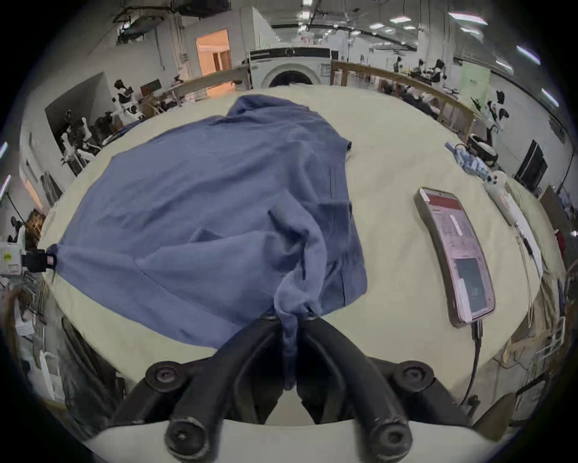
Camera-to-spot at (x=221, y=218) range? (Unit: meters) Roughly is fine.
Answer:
Maybe 0.16 m.
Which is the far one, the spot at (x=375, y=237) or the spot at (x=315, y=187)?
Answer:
It's the spot at (x=315, y=187).
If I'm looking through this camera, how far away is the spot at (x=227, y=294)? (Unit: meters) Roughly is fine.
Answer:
The spot at (x=227, y=294) sits about 0.16 m away.
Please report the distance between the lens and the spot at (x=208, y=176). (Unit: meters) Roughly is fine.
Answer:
It's 0.20 m away.
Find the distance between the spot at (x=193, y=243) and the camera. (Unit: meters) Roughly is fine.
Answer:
It's 0.18 m away.
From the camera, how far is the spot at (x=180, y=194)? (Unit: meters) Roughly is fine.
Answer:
Close to 0.18 m.
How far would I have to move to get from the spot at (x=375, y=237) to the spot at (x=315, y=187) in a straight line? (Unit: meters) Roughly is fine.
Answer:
0.08 m or so.
